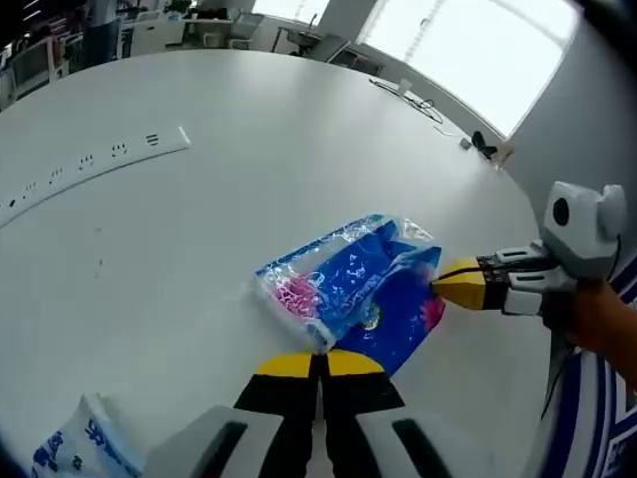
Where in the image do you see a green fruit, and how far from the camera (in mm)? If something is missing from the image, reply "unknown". unknown
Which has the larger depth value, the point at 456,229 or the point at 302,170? The point at 456,229.
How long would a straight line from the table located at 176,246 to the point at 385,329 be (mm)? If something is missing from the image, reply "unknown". Approximately 151 mm.
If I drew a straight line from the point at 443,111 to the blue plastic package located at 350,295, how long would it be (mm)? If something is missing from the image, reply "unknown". Approximately 2148 mm.
